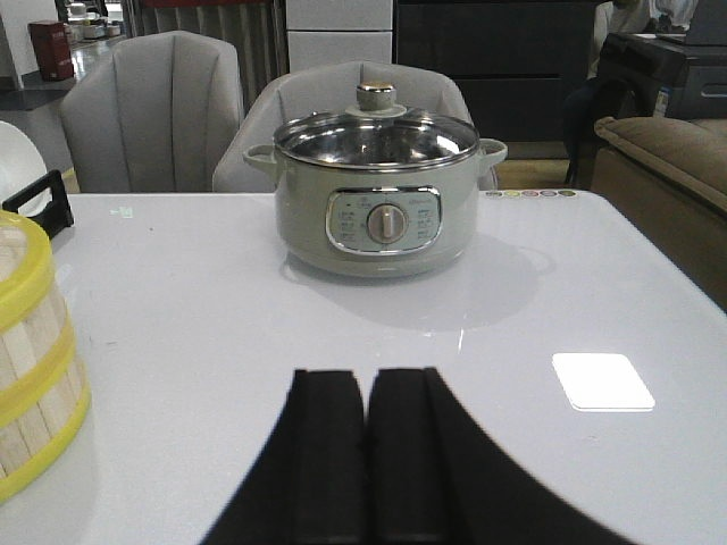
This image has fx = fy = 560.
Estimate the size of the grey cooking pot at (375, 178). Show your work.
Physical size ≈ 25.1 cm
Opposite edges: (274, 137), (471, 234)
Size in the image = √((471 − 274)² + (234 − 137)²) = 220 px
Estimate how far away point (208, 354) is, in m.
0.519
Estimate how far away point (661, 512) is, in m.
0.360
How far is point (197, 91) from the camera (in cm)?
141.8
